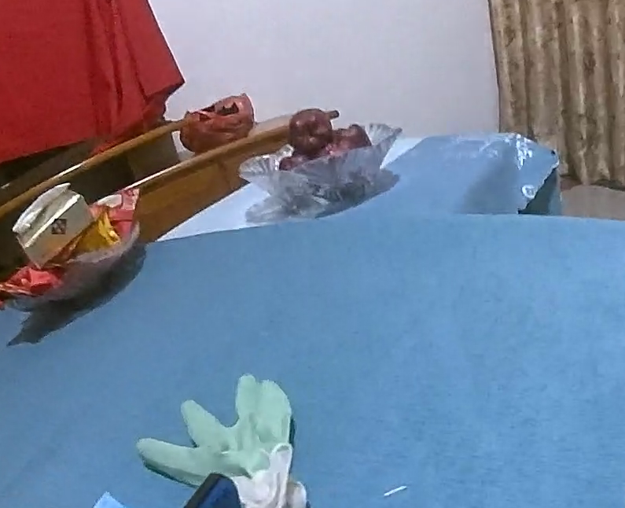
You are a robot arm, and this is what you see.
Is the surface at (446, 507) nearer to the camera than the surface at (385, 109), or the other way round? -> The surface at (446, 507).
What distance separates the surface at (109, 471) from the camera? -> About 12.5 inches.
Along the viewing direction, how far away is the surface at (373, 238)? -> About 21.3 inches.
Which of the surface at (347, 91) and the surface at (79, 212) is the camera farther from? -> The surface at (347, 91).
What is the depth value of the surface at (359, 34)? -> About 77.5 inches.
